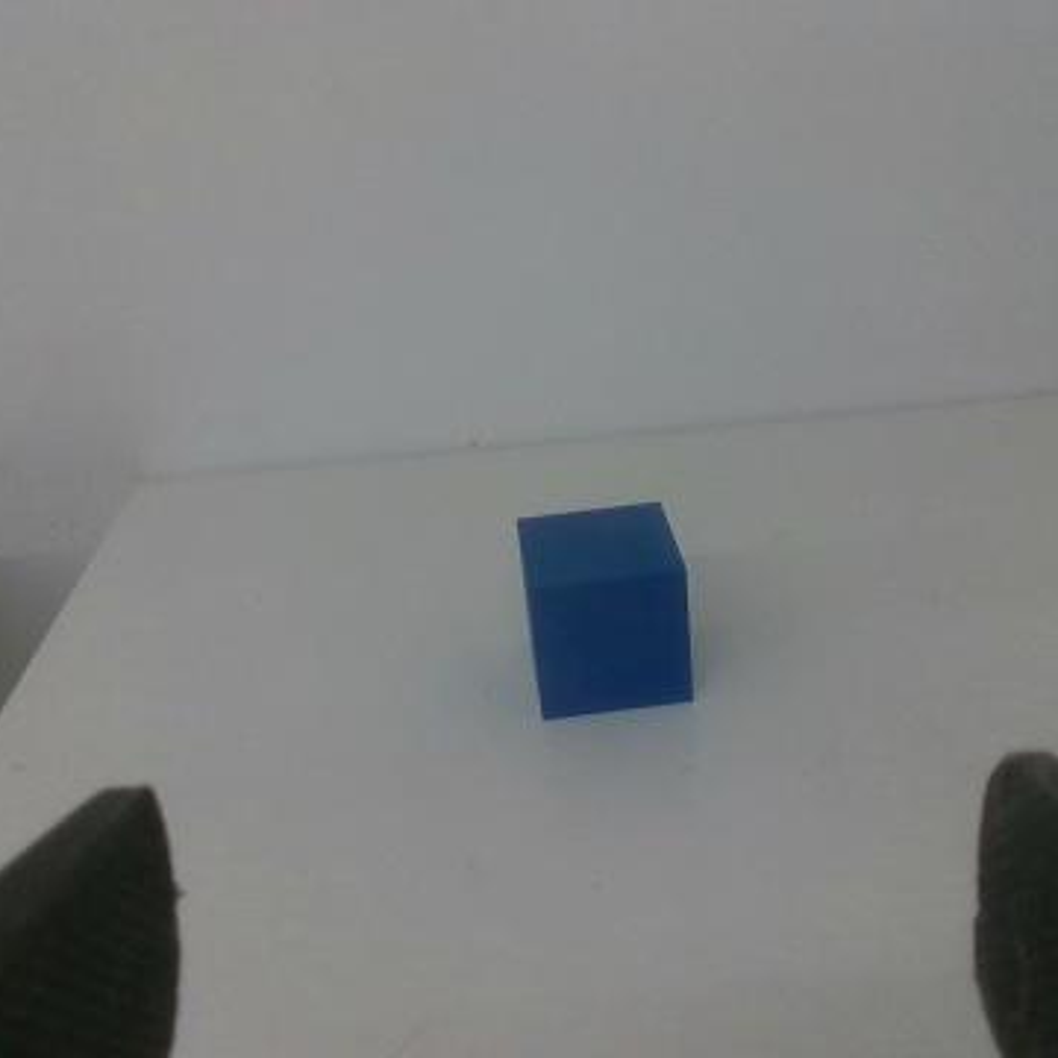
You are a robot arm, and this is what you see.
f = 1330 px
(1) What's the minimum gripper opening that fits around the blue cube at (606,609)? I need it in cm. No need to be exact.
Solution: roughly 5 centimeters
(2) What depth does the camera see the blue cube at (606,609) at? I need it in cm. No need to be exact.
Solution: roughly 42 centimeters
